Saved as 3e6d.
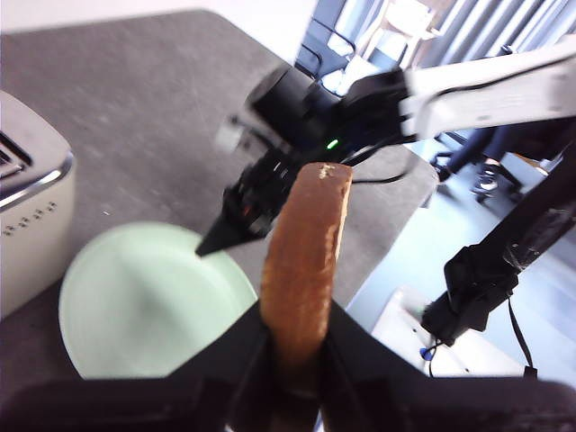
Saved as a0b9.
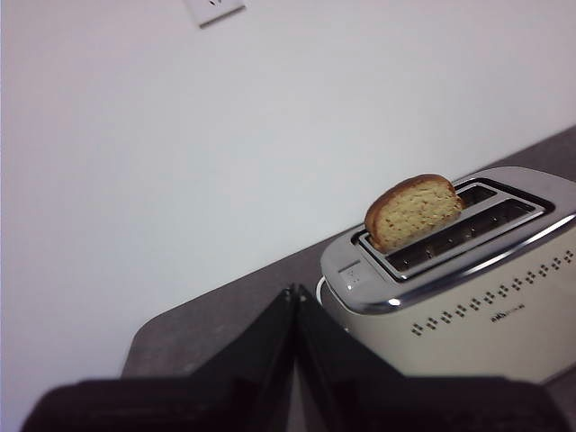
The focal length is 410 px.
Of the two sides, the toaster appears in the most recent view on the right.
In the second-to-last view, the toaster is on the left.
